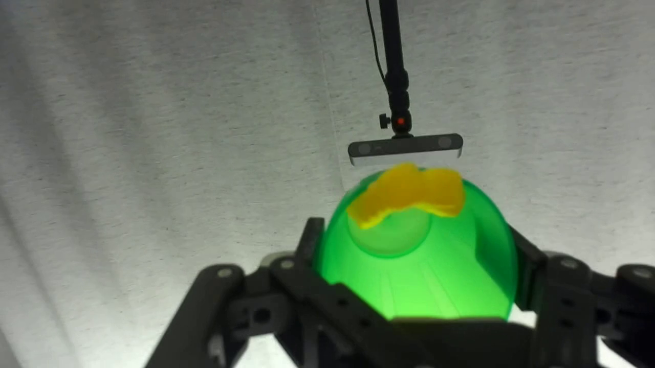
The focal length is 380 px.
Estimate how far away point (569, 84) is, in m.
0.917
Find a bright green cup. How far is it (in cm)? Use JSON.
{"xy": [428, 266], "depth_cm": 15.9}
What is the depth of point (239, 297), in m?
0.108
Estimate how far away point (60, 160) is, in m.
1.153
